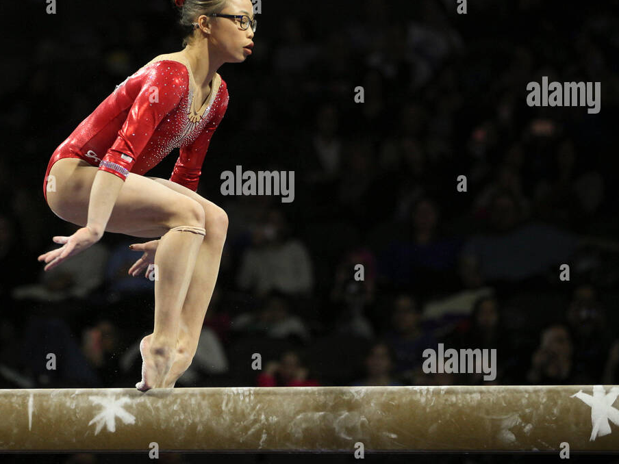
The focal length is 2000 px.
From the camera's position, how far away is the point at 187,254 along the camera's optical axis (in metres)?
6.55

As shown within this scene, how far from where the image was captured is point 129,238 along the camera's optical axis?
36.6ft

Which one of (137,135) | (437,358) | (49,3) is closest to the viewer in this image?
(137,135)

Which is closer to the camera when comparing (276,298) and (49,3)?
(276,298)

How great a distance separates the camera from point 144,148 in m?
6.86

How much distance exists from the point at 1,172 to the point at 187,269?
5.63 meters

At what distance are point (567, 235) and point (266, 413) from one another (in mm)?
5075

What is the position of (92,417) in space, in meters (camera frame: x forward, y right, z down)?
(6.65, -0.72, 0.62)

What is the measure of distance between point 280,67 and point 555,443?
6718 millimetres

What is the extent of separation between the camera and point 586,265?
1125 centimetres

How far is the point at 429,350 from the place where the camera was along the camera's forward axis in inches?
419

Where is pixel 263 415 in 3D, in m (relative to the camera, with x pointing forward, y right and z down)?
(6.62, -0.15, 0.61)

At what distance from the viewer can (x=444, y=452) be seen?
6892 millimetres

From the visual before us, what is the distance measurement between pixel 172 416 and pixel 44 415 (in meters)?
0.45

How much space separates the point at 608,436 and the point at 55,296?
494 cm

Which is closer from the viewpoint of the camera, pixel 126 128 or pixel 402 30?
pixel 126 128

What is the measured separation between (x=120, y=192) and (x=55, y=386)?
165 inches

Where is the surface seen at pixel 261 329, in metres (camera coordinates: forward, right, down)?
(10.81, -0.26, 0.53)

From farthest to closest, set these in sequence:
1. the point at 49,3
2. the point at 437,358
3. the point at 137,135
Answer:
the point at 49,3 → the point at 437,358 → the point at 137,135

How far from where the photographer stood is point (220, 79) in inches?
278

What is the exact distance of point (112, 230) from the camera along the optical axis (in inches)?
269

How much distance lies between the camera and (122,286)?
10847 millimetres

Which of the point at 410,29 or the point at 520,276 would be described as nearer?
the point at 520,276
